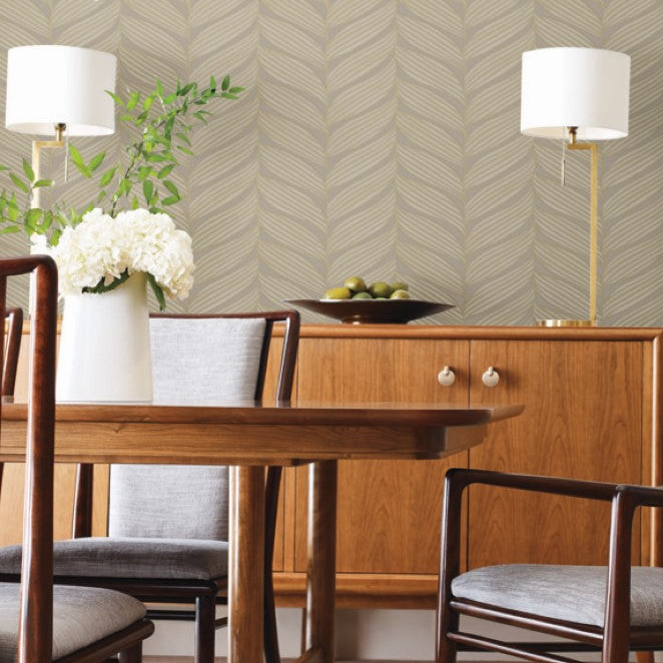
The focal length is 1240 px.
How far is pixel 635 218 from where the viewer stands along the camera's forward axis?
12.3 ft

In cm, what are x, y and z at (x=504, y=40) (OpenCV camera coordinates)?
(54, -92, 385)

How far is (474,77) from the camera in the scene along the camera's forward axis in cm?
385

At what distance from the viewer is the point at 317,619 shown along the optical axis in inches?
93.0

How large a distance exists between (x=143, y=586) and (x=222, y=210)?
1751 millimetres

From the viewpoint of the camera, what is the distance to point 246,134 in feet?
12.9

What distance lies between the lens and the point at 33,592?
1.55 metres

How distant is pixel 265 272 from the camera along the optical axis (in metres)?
3.89

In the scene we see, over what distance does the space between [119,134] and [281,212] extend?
1.90ft

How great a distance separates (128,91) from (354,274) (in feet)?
3.02

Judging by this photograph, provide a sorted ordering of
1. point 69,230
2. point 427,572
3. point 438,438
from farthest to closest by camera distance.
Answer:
point 427,572
point 69,230
point 438,438

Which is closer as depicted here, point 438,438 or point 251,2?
point 438,438

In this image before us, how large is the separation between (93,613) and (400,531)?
5.45 ft

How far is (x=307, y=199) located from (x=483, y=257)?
1.90 feet

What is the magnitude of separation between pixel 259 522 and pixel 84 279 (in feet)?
1.70

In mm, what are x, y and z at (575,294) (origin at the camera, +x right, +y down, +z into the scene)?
(750, -112, 3776)

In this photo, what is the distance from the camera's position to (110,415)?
5.43 feet

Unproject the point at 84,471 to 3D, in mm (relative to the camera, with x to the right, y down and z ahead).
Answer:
(-524, 296, 2669)

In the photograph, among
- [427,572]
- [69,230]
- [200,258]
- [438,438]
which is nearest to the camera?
[438,438]

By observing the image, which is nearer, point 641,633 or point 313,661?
point 641,633

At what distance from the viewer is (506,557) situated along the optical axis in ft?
10.9

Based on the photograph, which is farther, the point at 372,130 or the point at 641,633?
the point at 372,130

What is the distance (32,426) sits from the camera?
5.09 ft
